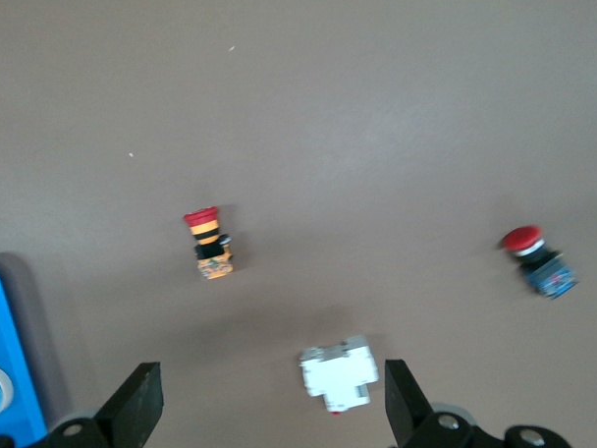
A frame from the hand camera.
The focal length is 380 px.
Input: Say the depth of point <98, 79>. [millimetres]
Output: about 433mm
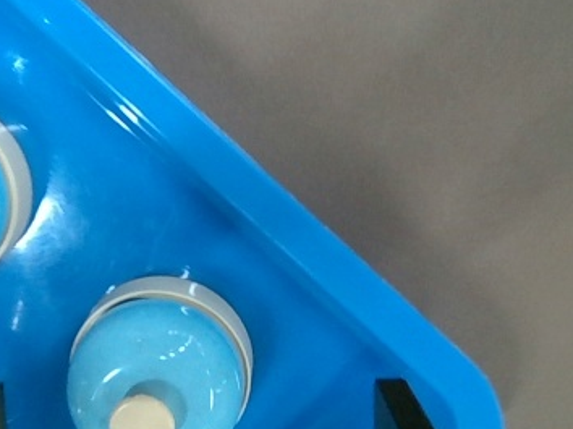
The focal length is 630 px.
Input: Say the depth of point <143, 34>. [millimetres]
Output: about 205mm
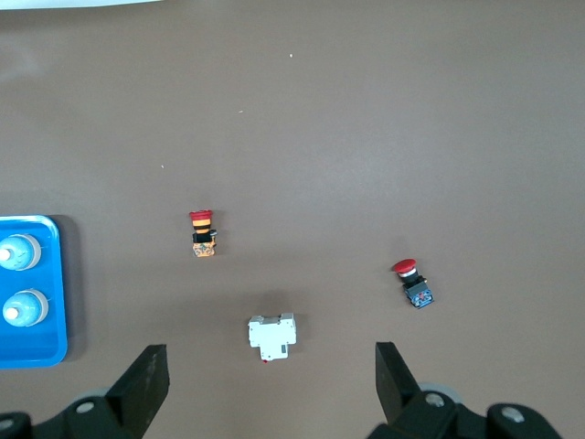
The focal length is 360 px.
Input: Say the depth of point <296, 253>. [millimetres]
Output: about 619mm
